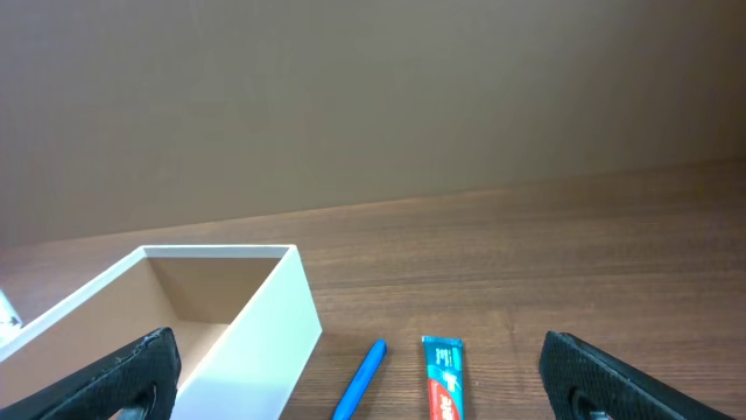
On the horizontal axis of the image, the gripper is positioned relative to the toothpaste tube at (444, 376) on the left.
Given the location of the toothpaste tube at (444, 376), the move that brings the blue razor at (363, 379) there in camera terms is 6 centimeters to the right, 1 centimeter up and 1 centimeter back.
